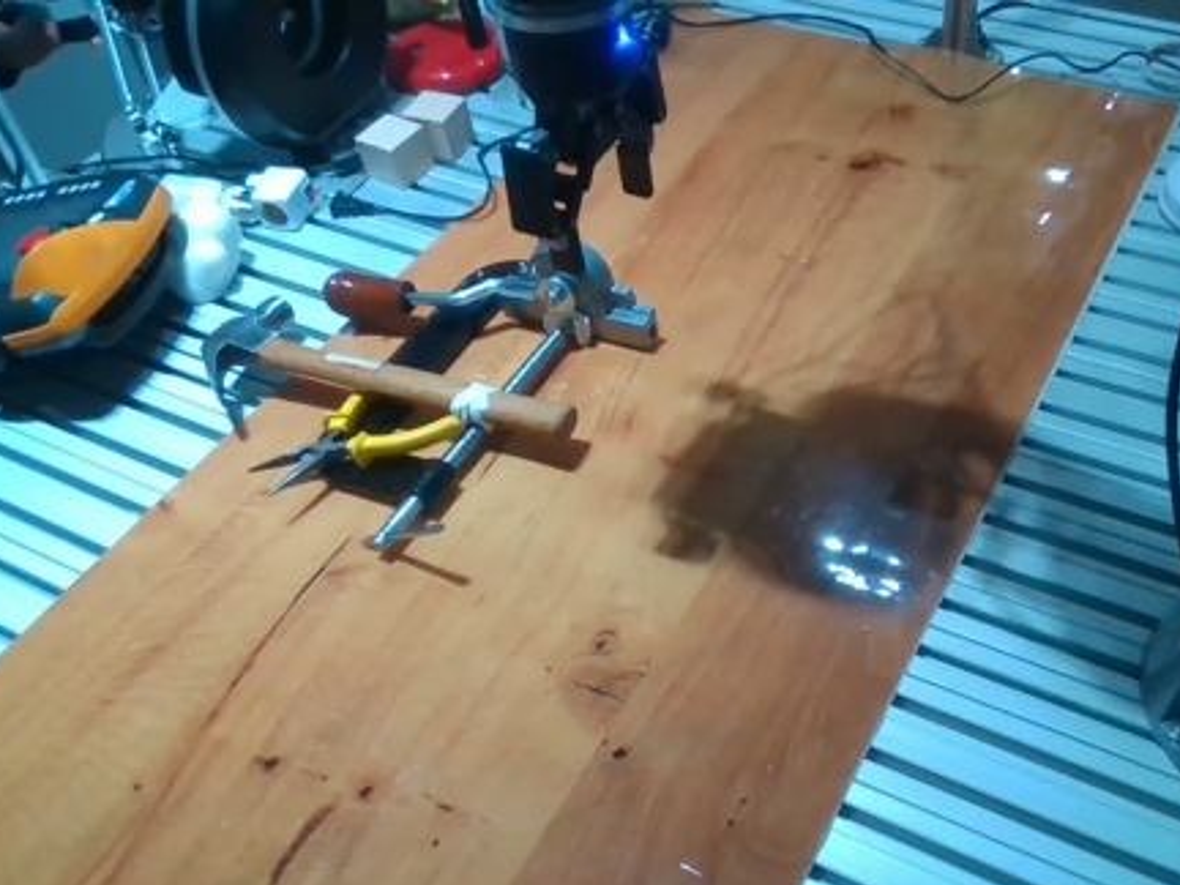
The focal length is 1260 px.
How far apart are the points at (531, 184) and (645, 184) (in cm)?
13.4
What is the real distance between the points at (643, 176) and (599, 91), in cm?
12.6
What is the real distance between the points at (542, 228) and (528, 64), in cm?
9.3
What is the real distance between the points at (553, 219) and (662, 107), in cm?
13.3
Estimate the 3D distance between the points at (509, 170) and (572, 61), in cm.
7.4
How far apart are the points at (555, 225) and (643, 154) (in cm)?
10.9
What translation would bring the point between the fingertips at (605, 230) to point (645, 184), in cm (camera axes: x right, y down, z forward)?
2.6, -3.5, 1.5
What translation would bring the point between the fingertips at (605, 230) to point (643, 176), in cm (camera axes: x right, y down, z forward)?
2.4, -3.9, 1.0
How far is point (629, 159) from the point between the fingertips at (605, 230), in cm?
5.2
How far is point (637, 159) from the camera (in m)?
0.840
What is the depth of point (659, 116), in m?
0.831
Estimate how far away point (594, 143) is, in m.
0.755
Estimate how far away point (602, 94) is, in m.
0.726
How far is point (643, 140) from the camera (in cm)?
82.2
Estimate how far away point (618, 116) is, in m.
0.772
